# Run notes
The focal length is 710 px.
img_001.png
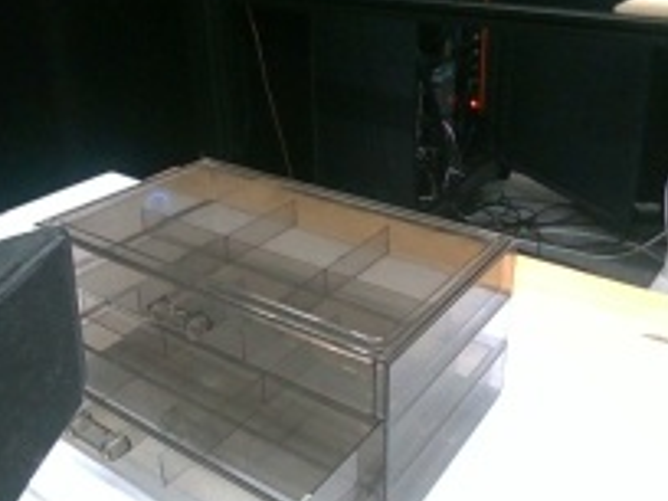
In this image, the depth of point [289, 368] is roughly 1.0 feet.
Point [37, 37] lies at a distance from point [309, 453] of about 4.3 feet.
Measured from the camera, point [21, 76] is 4.5 feet away.
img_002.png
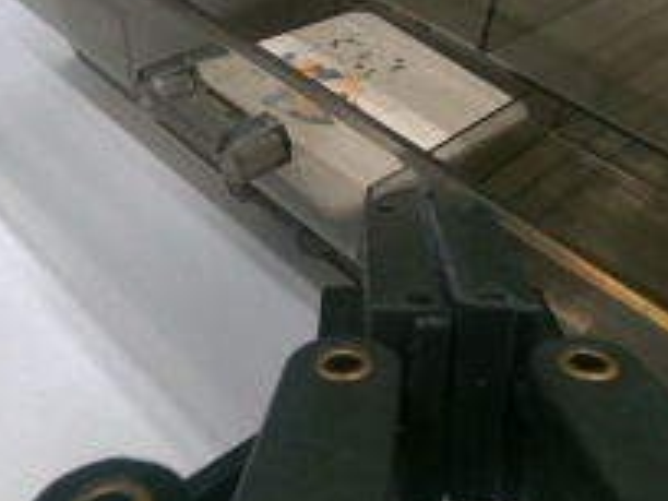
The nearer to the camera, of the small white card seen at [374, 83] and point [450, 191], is point [450, 191].
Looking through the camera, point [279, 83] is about 0.3 feet away.
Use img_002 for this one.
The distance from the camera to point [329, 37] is 0.6 feet.
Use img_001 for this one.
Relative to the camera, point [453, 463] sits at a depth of 1.2 feet.
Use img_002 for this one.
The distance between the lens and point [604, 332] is 0.3 feet.
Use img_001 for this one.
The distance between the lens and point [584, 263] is 6.3 feet.
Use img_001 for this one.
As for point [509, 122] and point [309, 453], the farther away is point [509, 122].
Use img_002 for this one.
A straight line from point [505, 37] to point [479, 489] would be 0.2 feet long.
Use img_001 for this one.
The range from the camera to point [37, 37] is 4.5 feet.
